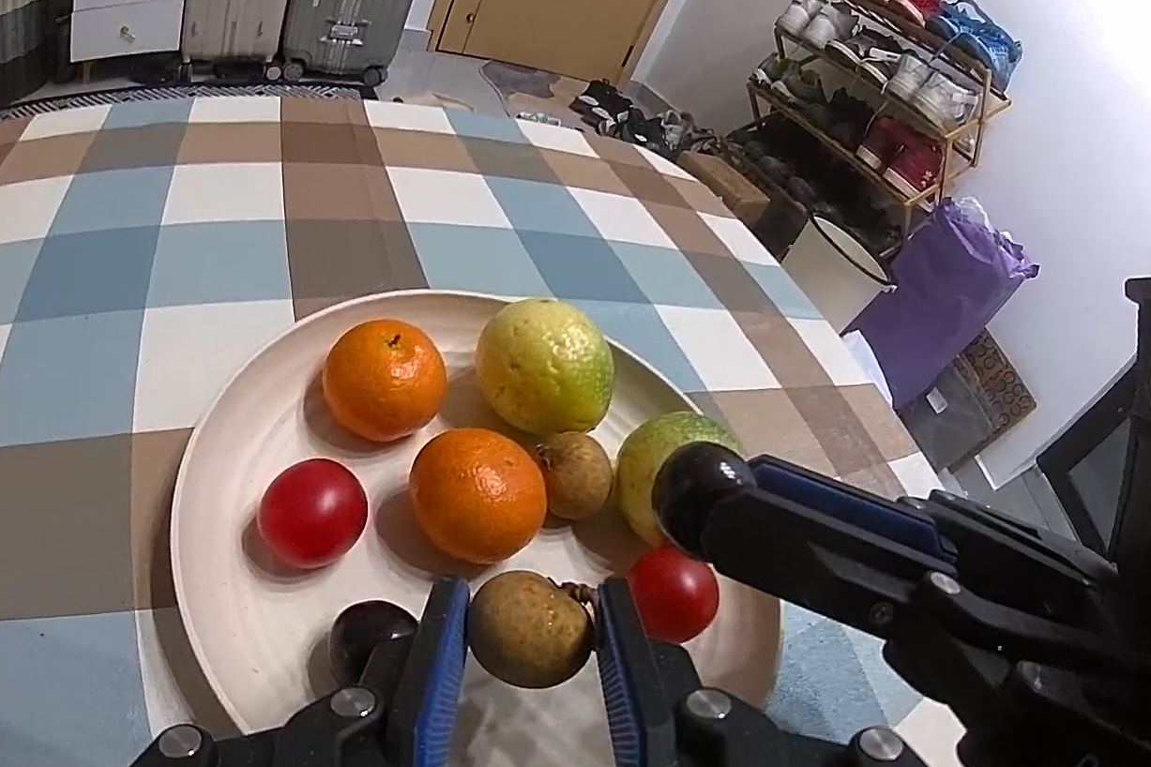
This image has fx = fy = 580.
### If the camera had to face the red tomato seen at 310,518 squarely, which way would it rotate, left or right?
left

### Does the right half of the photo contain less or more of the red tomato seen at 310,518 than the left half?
less

